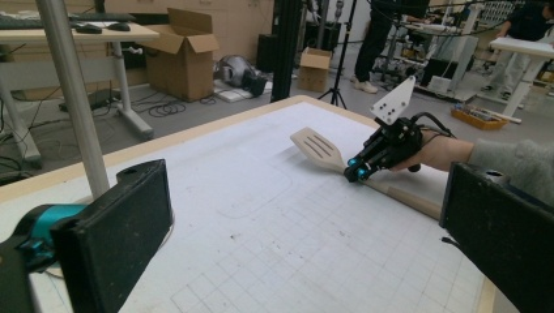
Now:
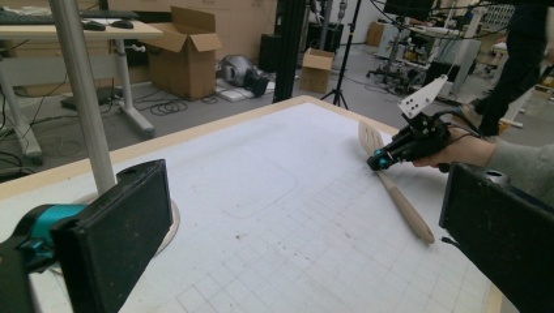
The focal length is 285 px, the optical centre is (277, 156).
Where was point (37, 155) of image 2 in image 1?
[36, 159]
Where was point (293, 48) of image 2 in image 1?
[290, 48]
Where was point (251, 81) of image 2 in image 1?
[249, 81]
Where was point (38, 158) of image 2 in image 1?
[37, 162]
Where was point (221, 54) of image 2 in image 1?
[218, 55]
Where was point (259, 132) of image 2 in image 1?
[254, 132]
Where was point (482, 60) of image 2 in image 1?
[480, 56]
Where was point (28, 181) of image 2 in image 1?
[24, 185]
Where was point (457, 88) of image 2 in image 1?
[455, 84]
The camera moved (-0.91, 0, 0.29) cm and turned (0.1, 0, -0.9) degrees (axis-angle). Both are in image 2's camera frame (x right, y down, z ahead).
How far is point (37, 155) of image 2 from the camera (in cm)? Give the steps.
In image 1: (36, 159)
Lens distortion: small
Corrected for the turn = (36, 159) rotated by (-0.1, 0, 0.9) degrees = (36, 156)
Shift in x = 36 - 37 = -1 px, too small to triangulate
Estimated depth ≈ 139.6 cm
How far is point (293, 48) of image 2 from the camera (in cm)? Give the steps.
In image 1: (290, 48)
Lens distortion: small
Corrected for the turn = (290, 48) rotated by (-0.1, 0, 0.9) degrees = (292, 49)
Shift in x = 292 - 293 = -1 px, too small to triangulate
Estimated depth ≈ 159.4 cm
